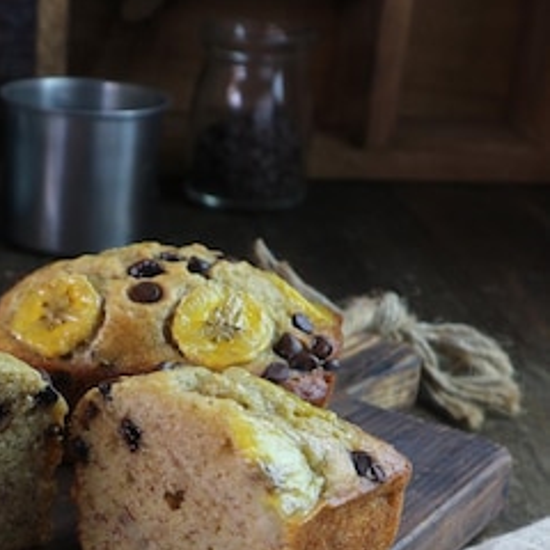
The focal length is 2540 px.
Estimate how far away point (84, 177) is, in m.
1.188
